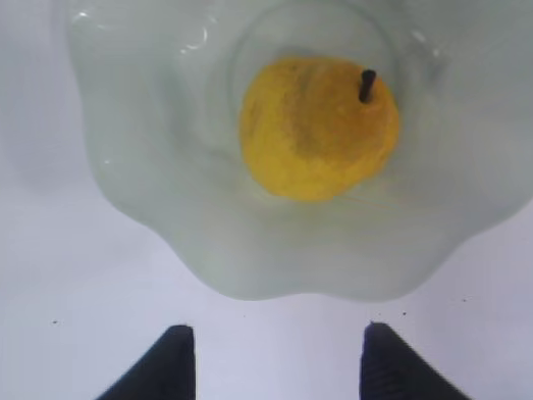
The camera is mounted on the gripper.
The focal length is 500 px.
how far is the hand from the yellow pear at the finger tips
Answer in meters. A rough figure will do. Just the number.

0.10

